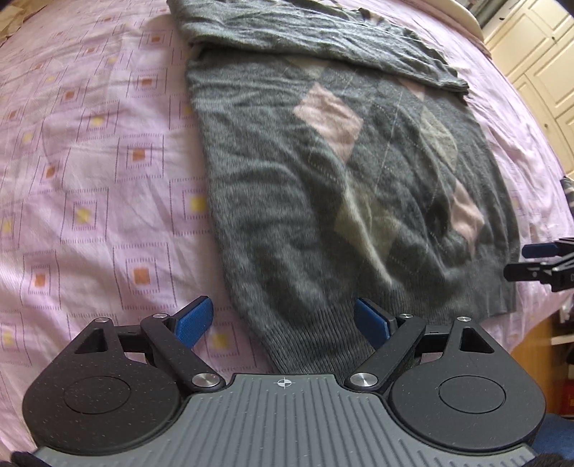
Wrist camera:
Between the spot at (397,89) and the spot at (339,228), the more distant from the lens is the spot at (397,89).
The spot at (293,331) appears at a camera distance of 158 millimeters.
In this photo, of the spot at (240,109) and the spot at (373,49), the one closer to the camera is the spot at (240,109).
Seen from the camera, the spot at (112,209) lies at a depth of 152 millimeters.
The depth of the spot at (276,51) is 226 millimeters.
